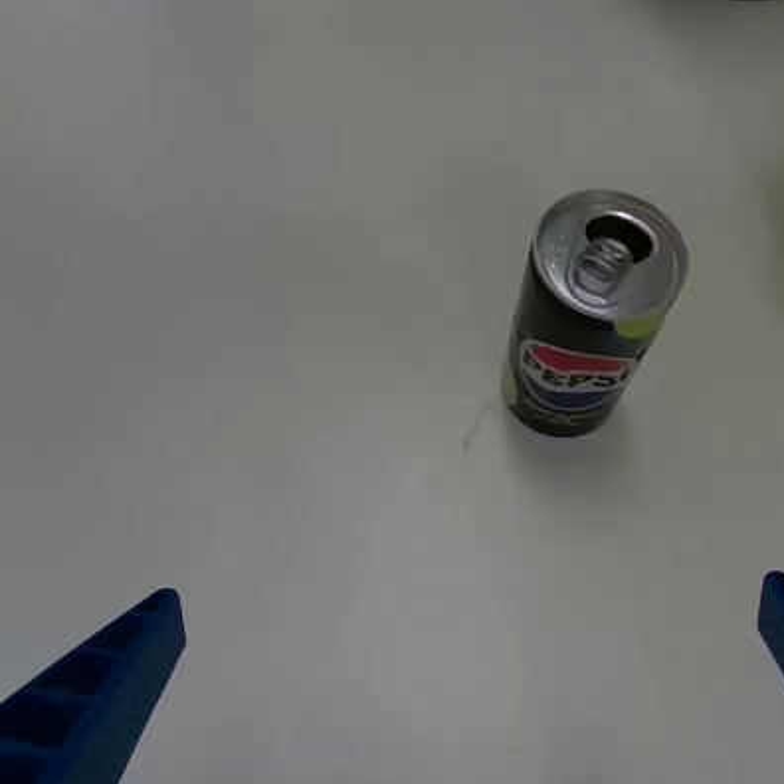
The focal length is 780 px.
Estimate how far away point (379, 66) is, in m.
0.423
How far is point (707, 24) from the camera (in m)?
0.463
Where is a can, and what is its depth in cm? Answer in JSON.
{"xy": [594, 284], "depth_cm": 24.9}
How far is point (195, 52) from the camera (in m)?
0.416
